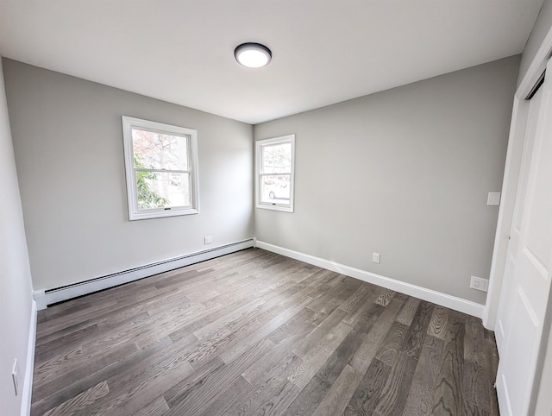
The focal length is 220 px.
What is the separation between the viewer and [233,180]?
13.2 ft

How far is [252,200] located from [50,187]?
287 centimetres

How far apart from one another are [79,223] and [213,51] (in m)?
2.39

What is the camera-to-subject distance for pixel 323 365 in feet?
5.31

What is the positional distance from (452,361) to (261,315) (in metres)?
1.60

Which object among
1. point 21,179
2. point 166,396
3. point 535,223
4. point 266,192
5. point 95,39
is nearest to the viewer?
point 535,223

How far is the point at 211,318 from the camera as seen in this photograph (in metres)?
2.16

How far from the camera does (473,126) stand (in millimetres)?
2092

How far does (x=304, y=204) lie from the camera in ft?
11.7

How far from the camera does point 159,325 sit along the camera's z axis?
204cm

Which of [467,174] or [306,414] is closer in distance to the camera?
[306,414]

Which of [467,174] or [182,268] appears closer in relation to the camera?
[467,174]

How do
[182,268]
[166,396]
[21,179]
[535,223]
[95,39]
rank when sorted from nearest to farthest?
[535,223]
[166,396]
[95,39]
[21,179]
[182,268]

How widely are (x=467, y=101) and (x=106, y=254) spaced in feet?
14.3

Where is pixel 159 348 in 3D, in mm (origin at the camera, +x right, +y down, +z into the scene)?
(-959, 1159, 1778)

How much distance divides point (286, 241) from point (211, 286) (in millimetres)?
1590

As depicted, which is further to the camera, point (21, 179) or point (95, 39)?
point (21, 179)

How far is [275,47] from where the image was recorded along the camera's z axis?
1.81 metres

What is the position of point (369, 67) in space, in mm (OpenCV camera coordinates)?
(922, -1381, 2119)

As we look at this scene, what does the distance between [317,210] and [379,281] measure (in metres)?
1.30

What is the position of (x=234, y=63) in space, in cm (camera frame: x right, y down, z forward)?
(-40, -138, 205)

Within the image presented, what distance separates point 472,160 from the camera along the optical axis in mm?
2123

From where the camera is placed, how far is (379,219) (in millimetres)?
2775
